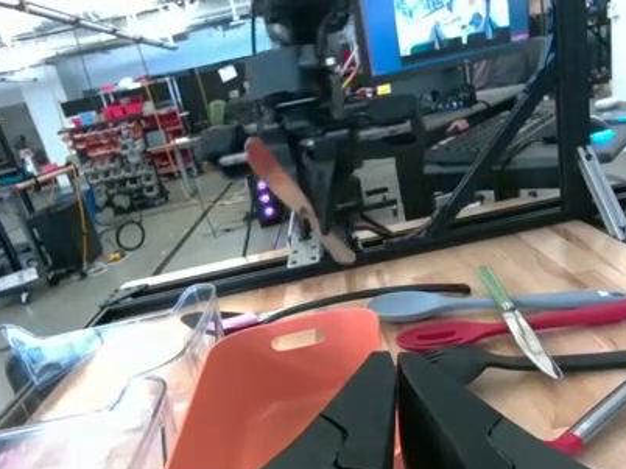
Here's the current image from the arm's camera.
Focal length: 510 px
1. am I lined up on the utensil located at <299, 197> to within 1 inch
No
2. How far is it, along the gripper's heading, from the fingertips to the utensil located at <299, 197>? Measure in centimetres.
31.8
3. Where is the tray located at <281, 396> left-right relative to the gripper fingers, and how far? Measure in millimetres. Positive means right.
-68
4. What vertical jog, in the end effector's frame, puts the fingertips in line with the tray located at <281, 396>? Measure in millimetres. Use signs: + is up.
-178
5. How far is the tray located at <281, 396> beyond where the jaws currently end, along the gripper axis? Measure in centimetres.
27.1
